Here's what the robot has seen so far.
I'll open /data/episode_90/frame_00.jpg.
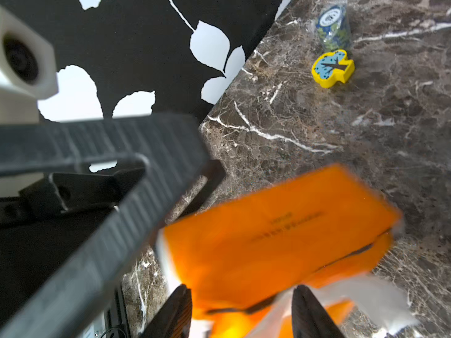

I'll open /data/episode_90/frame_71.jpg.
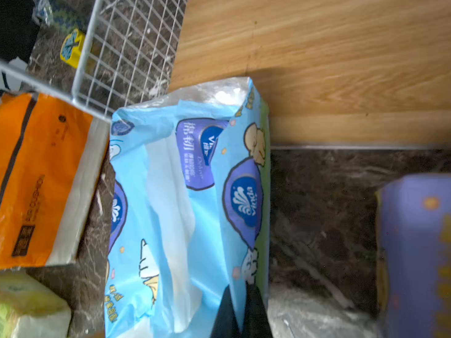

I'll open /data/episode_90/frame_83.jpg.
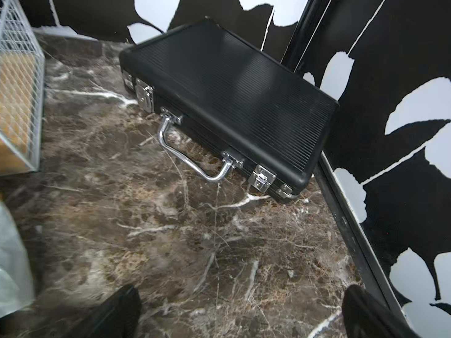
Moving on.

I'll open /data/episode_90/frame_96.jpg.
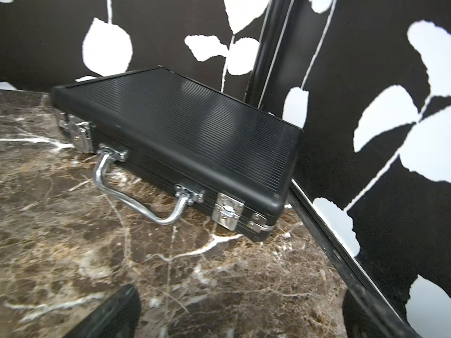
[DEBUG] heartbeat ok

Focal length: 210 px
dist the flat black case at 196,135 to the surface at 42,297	18.7 cm.
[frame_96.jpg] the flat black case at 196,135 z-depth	25.3 cm.
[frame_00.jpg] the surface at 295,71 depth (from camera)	34.8 cm.
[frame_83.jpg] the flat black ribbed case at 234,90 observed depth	30.6 cm.
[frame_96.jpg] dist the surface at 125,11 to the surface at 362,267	53.9 cm.
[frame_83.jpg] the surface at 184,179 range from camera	28.3 cm.
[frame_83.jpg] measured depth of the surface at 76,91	32.0 cm.
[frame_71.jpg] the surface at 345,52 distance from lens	12.9 cm.
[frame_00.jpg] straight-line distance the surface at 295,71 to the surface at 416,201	25.2 cm.
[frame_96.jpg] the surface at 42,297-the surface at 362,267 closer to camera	The surface at 42,297.
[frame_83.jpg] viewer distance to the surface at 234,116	27.3 cm.
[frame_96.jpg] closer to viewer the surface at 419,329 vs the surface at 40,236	The surface at 40,236.
